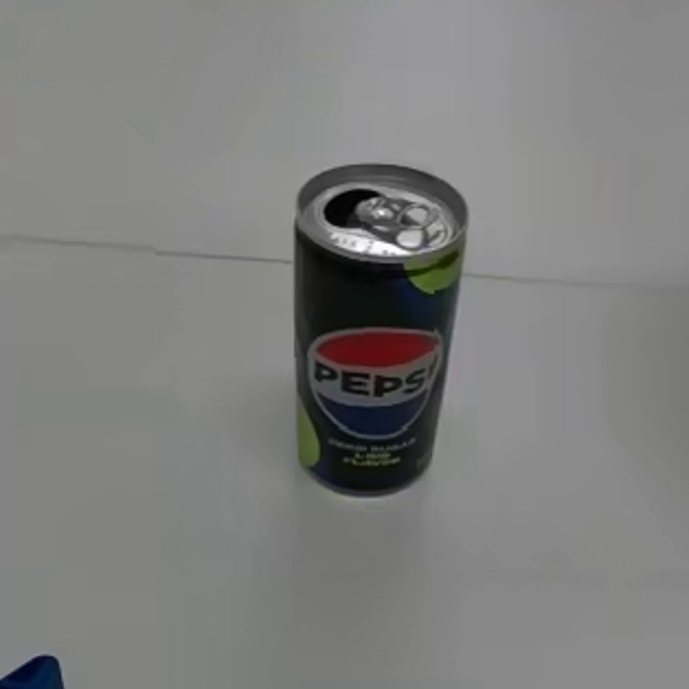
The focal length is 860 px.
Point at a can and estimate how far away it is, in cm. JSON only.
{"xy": [376, 275], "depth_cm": 24.2}
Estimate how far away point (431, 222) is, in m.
0.253
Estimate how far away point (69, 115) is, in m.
0.482
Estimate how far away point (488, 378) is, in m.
0.361
